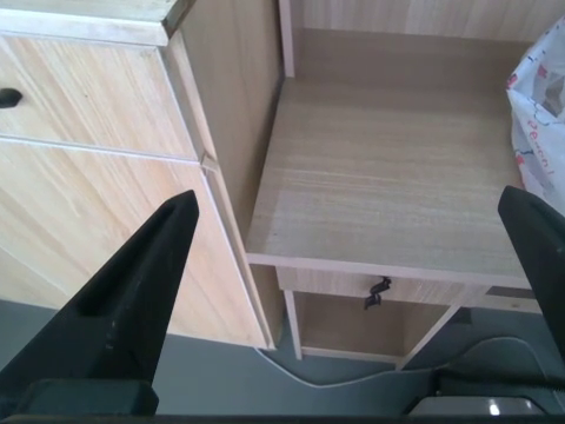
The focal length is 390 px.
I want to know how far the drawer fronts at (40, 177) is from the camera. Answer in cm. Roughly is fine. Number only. 46
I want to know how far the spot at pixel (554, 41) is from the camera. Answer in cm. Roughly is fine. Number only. 48
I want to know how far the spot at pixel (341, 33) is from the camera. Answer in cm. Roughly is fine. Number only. 66
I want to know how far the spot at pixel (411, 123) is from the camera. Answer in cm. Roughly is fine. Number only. 54
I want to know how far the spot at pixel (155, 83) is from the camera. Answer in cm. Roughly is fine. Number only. 31
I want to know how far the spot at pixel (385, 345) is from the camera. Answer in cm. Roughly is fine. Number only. 91
